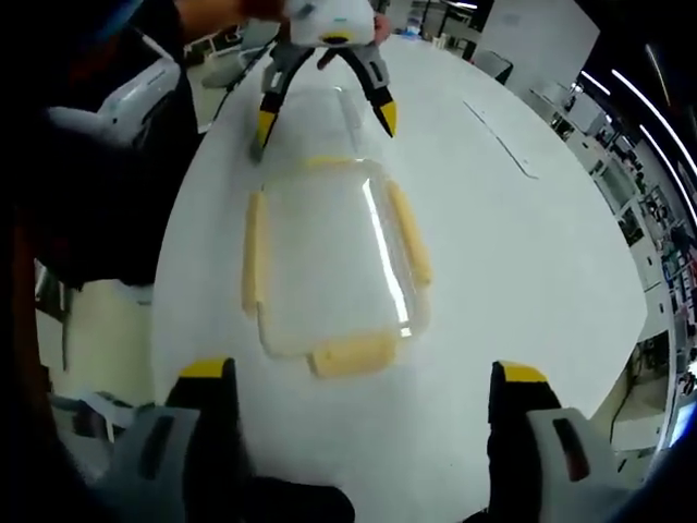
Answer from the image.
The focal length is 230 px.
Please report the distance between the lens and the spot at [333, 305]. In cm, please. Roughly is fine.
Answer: Looks like 19cm.
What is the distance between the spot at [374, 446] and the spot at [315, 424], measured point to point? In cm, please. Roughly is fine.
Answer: About 5cm, straight-line.
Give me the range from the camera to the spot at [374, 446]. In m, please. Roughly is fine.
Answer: About 0.14m.
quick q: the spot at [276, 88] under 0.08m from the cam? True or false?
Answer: False
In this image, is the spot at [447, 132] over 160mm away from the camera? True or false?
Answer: True
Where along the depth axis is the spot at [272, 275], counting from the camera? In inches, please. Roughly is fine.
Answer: Its depth is about 8in.
